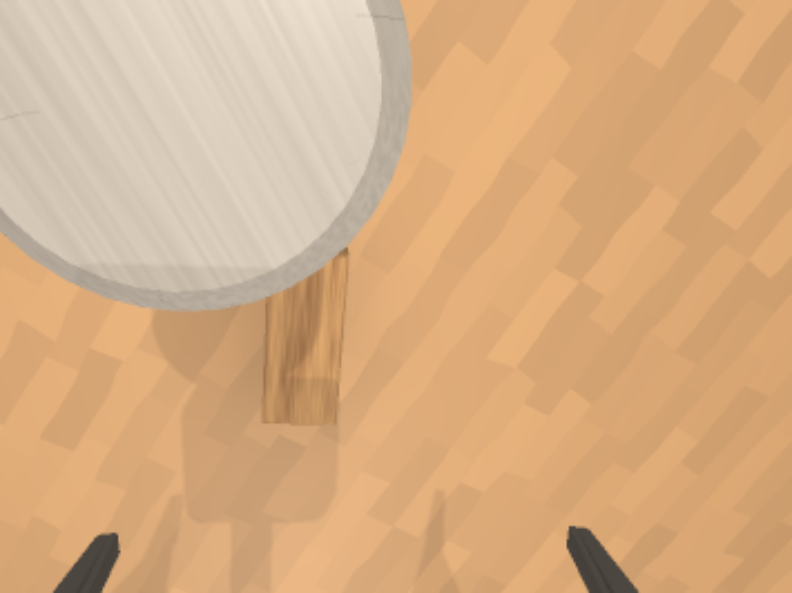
Seen from my wrist camera, is the can above or below my line, and how far in centimeters? up: 9.3
What is the block's position relative to the fingertips, in the tool frame in centimeters? left: 1.2, up: 0.8, forward: 8.0
what sideways move puts the gripper in line with the can in centimeters? left: 1.8
distance camera the can
Measure in centimeters. Number only. 6.4
